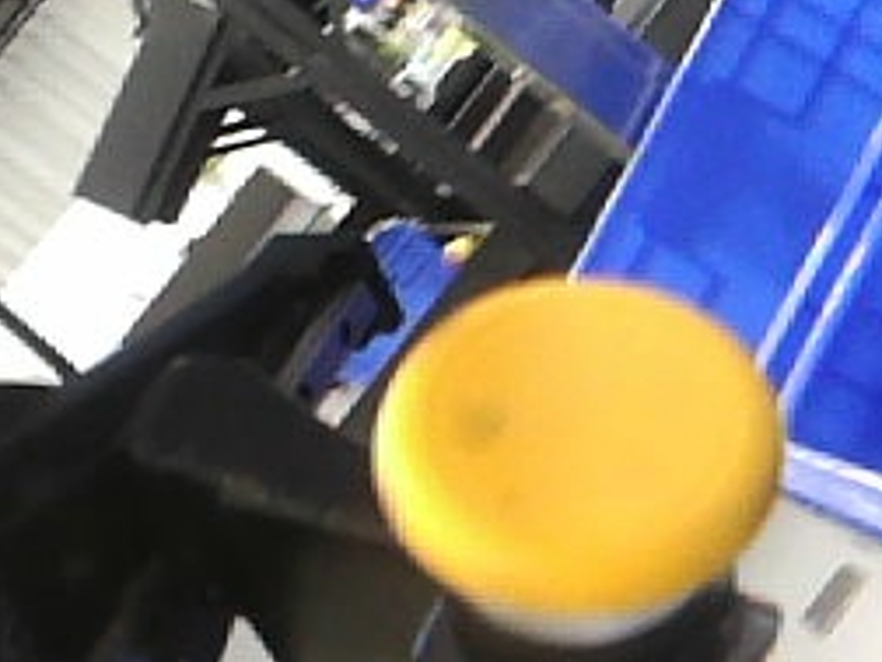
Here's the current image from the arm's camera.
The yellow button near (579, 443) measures 37 mm across.
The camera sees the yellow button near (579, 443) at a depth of 157 mm.
